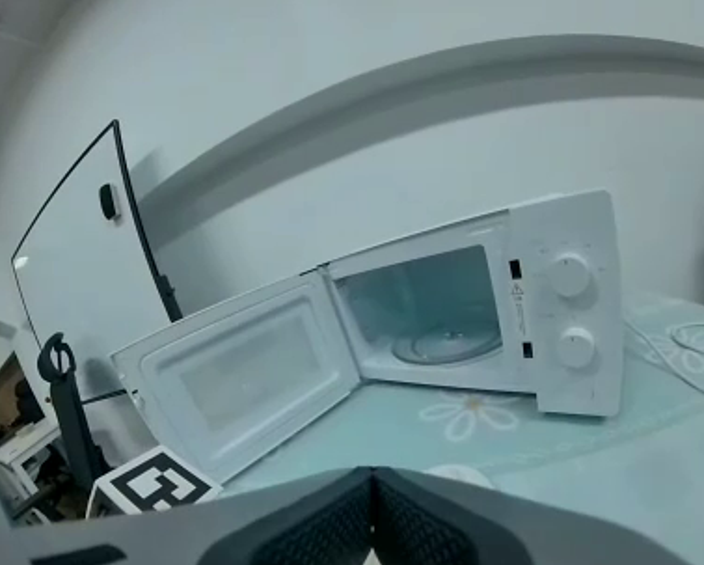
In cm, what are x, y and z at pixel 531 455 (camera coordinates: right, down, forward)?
(19.6, 18.4, 23.4)

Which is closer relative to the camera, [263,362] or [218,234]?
[263,362]

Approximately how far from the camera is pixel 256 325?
1.402 feet

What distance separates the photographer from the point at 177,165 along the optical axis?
2.900ft

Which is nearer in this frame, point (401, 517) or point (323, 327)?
point (401, 517)

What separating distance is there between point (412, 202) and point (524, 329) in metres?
0.657

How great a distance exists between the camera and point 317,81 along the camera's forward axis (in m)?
0.741

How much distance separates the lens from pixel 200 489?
150mm

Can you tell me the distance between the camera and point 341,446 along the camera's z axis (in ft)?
1.224

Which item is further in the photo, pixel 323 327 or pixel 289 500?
pixel 323 327

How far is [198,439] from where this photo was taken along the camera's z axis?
13.42 inches

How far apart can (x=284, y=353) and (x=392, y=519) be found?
0.404 metres

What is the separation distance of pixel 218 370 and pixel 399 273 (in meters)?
0.453

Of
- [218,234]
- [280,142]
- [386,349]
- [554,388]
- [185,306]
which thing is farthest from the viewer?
[185,306]

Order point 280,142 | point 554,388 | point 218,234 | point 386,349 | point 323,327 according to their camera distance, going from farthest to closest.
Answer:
point 218,234
point 280,142
point 386,349
point 323,327
point 554,388

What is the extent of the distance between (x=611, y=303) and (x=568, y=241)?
0.071 metres

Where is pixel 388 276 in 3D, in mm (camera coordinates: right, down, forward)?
(84, -14, 646)

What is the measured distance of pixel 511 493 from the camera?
7.96 inches

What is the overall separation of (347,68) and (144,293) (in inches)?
36.14

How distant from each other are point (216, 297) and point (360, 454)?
0.965m

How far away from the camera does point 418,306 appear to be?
685 millimetres

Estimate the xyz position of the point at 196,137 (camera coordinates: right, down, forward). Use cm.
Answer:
(-51.9, -49.8, 85.3)

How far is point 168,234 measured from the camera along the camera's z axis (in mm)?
1106
